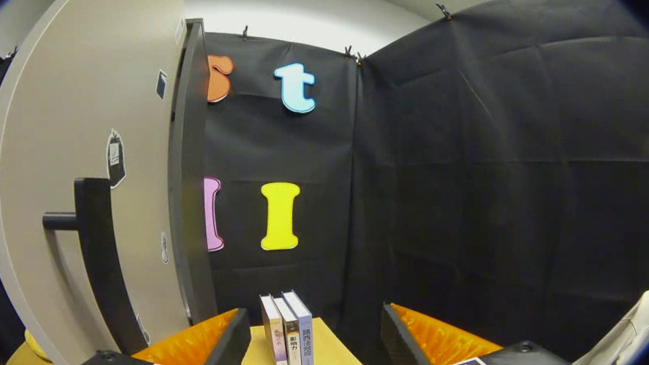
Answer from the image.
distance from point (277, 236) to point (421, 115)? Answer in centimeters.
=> 81.3 cm
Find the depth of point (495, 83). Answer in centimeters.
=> 59.5 cm
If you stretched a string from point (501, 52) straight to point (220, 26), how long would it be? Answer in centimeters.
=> 121.5 cm
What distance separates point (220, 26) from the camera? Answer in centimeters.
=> 102.0 cm
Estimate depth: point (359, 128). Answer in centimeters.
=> 130.1 cm
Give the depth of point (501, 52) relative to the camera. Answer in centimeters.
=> 55.5 cm
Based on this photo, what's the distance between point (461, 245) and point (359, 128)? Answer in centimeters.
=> 83.4 cm
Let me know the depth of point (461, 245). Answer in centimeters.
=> 69.6 cm
